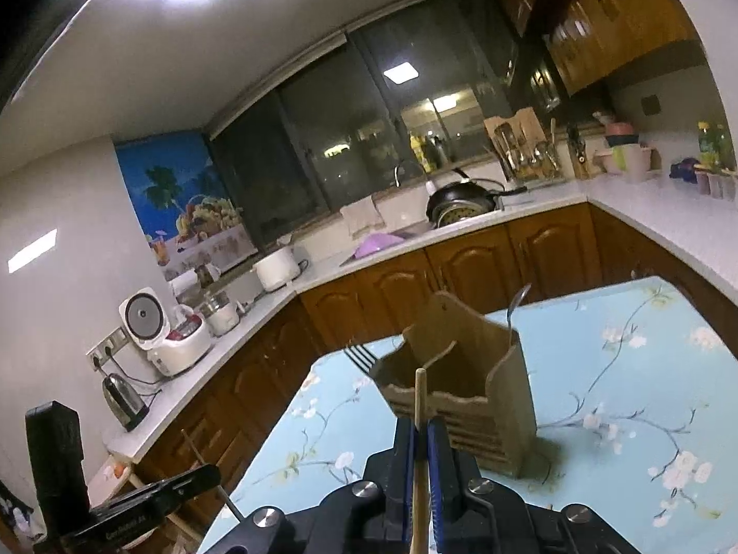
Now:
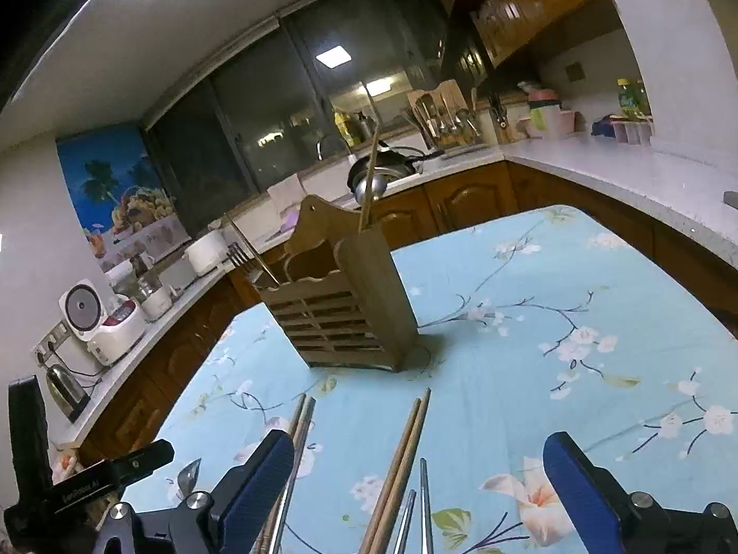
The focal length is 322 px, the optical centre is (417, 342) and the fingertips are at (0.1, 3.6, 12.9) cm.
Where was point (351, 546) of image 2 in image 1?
out of view
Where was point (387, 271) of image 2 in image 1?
[522, 385]
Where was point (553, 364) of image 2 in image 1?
[658, 490]
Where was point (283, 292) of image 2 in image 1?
[411, 397]
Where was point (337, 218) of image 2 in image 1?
[472, 324]
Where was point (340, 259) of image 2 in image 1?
[490, 389]
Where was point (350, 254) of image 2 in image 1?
[499, 383]
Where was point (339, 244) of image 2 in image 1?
[491, 375]
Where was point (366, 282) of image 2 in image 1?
[507, 405]
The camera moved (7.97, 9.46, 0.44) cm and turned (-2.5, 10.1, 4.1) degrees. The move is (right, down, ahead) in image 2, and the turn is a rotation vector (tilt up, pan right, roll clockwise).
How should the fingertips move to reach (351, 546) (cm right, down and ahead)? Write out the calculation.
In image 1: out of view, so can't triangulate
Depth: about 18.2 cm
Right of the camera: about -4.4 cm
Down from the camera: about 13.8 cm
From the fingertips = (right, down, depth) - fingertips = (-4.4, 13.8, 18.2) - (0.1, 3.6, 12.9) = (-4.5, 10.2, 5.3) cm
Between the fingers? no
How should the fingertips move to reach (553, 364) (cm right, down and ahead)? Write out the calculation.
In image 1: (658, 490)
Lens distortion: too large to triangulate
Depth: about 24.8 cm
Right of the camera: about 11.2 cm
Down from the camera: about 1.8 cm
From the fingertips = (right, down, depth) - fingertips = (11.2, 1.8, 24.8) - (0.1, 3.6, 12.9) = (11.1, -1.8, 11.9) cm
Between the fingers? no
